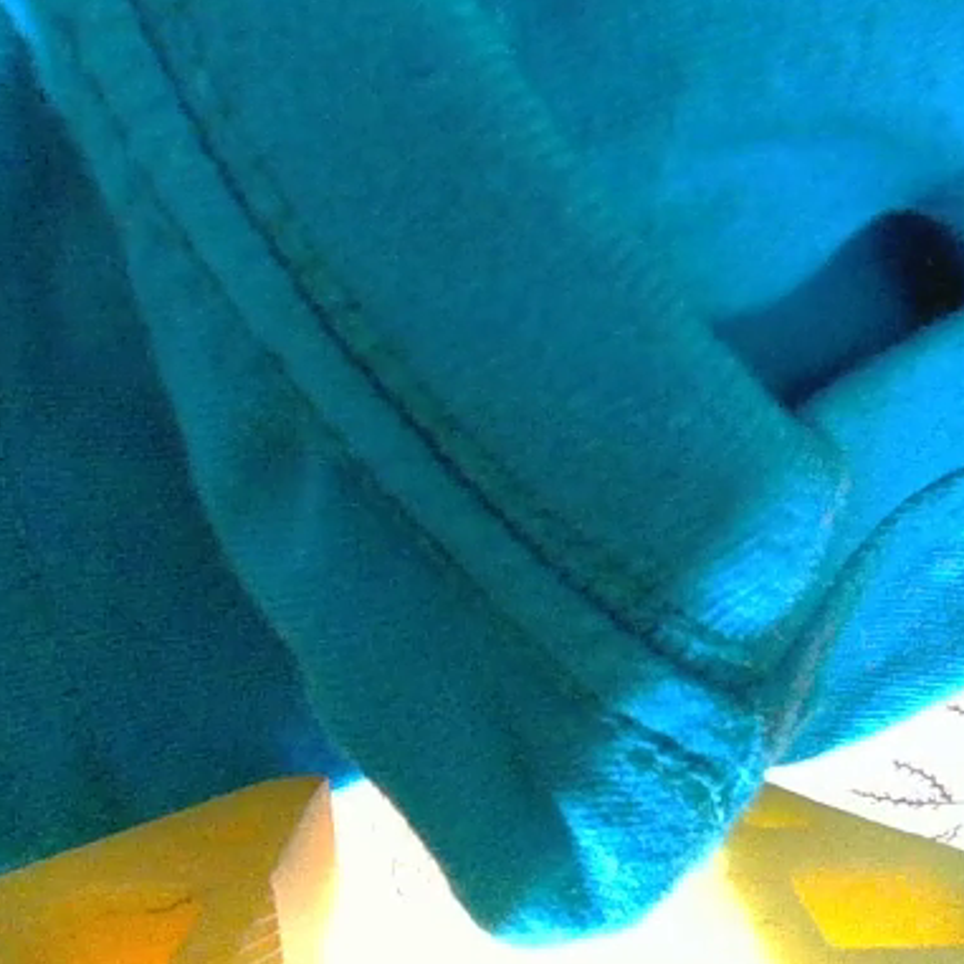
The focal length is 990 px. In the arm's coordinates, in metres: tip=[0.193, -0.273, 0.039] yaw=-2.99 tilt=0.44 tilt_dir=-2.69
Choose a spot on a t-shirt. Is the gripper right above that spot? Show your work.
T-shirt: at (497, 231)
Spot straight below the gripper: (498, 820)
Error right in the image ~ -0.001 m
Error up in the image ~ 0.056 m
Image right, in the arm's axes = (cos(yaw), sin(yaw)) = (cos(-2.99), sin(-2.99)) = (-0.989, -0.151)
Image up, in the arm's axes = (-sin(yaw), cos(yaw)) = (0.151, -0.989)
Move = error right * image right + error up * image up = -0.001 * (-0.989, -0.151) + 0.056 * (0.151, -0.989) = (0.009, -0.055) m
Goal = tip + move = (0.193, -0.273) + (0.009, -0.055) = (0.202, -0.328) m
Length of the move = sqrt(0.009**2 + (-0.055)**2) = 0.056 m
Lined up (within 0.02 m)? 0.056 >= 0.02, so no
